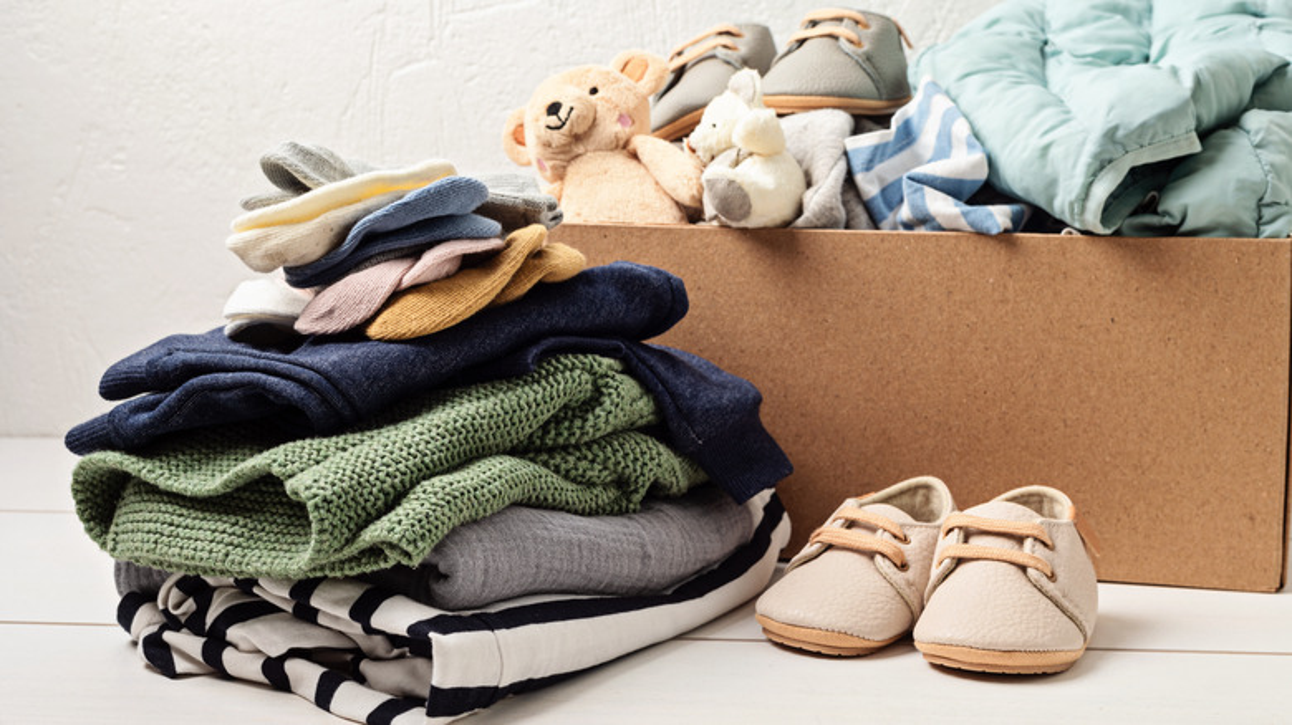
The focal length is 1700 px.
How long is the gray folded garment at (x=559, y=555) in reality? (in cm) Spell it out.
Twenty-six centimetres.

Which has the lower depth value, the gray baby shoe at (x=840, y=65) or the beige baby shoe at (x=860, y=573)?
The beige baby shoe.

Estimate how far from the lens the yellow knit baby garment at (x=456, y=292) is. (in cm) Spell it out.
Seventy centimetres.

width of the gray baby shoe at (x=840, y=65)? (in cm) Spell it out.
Six centimetres.

Test: the teddy bear at (x=605, y=144) width greater than 30 centimetres? (Y/N)
N.

When you look at this picture and think about how far things are from the camera, which would you say is nearer, the teddy bear at (x=605, y=144) or the gray folded garment at (x=559, y=555)?
The gray folded garment.

Does a 3 centimetres opening suffice to grasp the beige baby shoe at (x=860, y=573) across its width? (Y/N)
N.

